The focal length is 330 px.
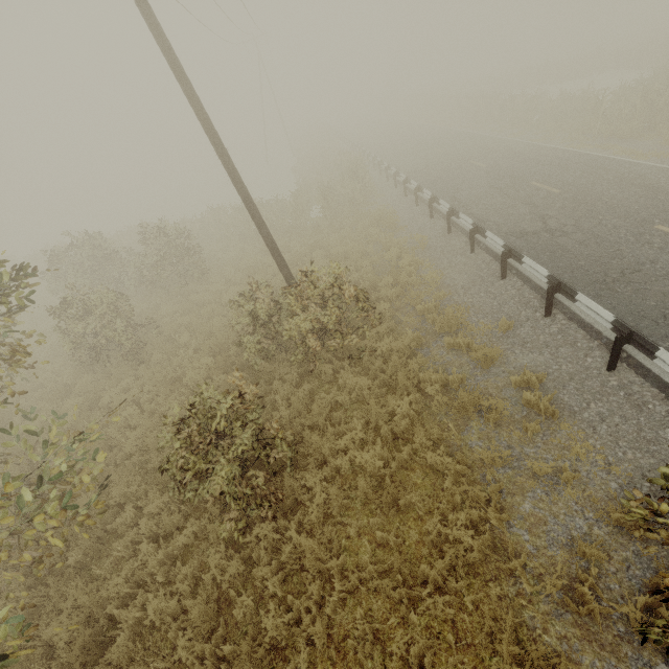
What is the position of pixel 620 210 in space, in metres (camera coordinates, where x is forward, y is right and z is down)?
(10.27, 8.78, -3.80)

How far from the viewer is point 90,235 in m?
15.5

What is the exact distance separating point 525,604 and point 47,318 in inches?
900

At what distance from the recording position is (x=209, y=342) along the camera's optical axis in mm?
10562

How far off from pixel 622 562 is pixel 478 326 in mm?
5058

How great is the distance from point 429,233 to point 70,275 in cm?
1579

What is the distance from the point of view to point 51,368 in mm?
12367

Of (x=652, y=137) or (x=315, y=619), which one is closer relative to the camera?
(x=315, y=619)

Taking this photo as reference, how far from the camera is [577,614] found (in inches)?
157

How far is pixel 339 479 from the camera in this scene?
6047mm

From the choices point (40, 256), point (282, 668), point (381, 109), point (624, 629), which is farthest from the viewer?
point (381, 109)

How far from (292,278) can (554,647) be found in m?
8.73

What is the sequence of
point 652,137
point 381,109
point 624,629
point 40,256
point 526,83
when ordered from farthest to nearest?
point 381,109, point 526,83, point 40,256, point 652,137, point 624,629

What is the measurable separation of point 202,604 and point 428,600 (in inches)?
129

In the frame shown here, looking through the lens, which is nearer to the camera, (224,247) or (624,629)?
(624,629)

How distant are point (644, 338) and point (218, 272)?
16031 millimetres

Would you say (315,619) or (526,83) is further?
(526,83)

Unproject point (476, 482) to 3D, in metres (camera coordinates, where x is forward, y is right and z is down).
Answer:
(5.58, 2.36, 2.47)

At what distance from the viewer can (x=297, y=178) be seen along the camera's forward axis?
30.7 m

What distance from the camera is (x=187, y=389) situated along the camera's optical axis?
9703mm

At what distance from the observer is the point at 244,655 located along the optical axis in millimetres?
4234
